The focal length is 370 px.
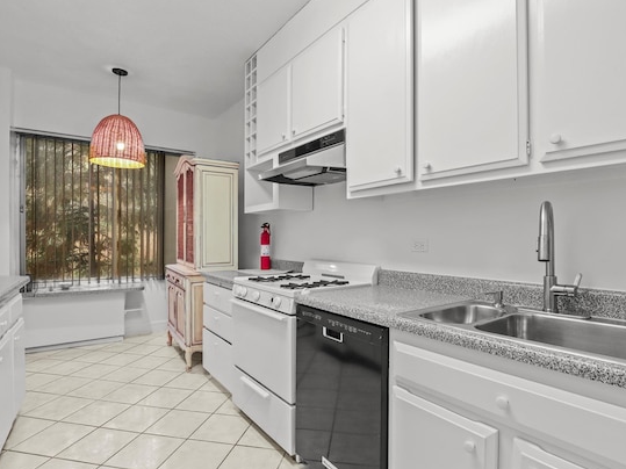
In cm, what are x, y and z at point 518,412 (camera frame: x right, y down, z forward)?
(54, 47, 96)

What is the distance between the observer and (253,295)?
2.19 meters

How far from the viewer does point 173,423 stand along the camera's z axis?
240 centimetres

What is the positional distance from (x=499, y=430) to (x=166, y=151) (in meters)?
4.34

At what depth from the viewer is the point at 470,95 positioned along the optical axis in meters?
1.39

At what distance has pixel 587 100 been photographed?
1084 mm

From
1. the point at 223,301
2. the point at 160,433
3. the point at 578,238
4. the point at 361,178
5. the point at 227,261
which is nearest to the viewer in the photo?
the point at 578,238

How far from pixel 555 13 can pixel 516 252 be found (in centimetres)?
91

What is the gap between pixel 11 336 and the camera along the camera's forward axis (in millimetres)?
2162

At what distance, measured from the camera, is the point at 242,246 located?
417 cm

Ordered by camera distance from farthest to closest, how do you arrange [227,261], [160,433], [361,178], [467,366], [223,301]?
[227,261] > [223,301] > [160,433] > [361,178] > [467,366]

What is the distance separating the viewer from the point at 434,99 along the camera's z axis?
154 centimetres

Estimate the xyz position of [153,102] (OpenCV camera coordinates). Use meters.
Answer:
(-1.74, -1.45, 4.18)

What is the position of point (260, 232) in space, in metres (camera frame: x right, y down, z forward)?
(-0.51, -0.02, 3.74)

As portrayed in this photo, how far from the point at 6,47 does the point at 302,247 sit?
109 inches

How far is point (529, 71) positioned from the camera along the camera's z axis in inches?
48.7

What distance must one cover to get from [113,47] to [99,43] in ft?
0.30

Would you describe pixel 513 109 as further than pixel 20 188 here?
No

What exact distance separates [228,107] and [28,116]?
1873 millimetres

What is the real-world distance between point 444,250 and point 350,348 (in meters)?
0.75

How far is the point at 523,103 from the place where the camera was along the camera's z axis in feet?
4.06

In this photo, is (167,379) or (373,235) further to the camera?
(167,379)
